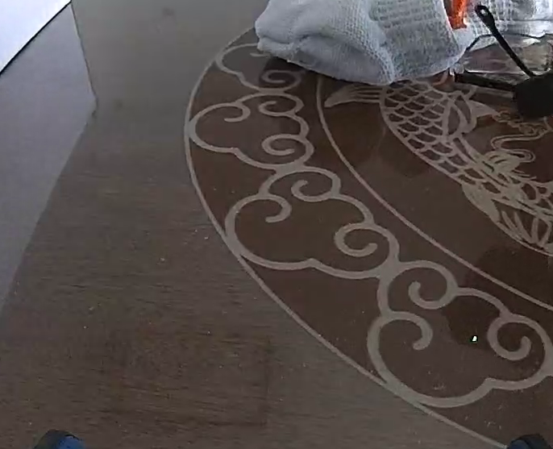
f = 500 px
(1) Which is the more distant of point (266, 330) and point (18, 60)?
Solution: Point (18, 60).
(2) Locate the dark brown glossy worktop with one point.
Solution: (160, 301)
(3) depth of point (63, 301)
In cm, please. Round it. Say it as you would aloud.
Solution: Fourteen centimetres.
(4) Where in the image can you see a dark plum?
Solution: No dark plum in this image.
